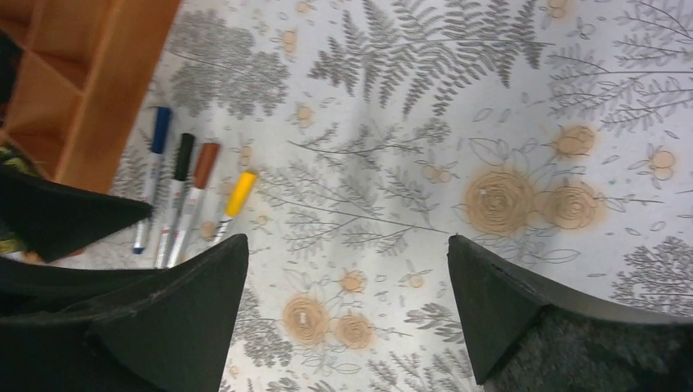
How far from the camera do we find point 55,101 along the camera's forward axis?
345 millimetres

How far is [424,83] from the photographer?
23.9 cm

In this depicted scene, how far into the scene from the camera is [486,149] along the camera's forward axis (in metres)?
0.23

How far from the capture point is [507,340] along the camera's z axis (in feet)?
0.31

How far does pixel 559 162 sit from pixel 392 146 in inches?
4.11

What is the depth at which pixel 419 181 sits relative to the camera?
244 mm

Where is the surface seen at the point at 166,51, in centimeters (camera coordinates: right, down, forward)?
(-16.4, -13.4, 31.5)

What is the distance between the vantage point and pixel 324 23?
26.1 centimetres

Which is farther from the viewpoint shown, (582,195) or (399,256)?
(399,256)

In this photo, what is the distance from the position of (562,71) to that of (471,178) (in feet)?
0.27

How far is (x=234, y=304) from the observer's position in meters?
0.13

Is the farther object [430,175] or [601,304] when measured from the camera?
[430,175]

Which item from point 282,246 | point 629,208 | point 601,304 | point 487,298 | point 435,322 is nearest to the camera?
point 601,304

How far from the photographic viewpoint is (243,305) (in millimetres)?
304

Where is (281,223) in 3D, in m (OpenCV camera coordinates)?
(-0.055, 0.018, 0.285)

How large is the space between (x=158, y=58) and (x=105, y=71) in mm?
47

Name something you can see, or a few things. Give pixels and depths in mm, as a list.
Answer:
- pens (196, 184): 307 mm

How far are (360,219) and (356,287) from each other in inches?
2.05
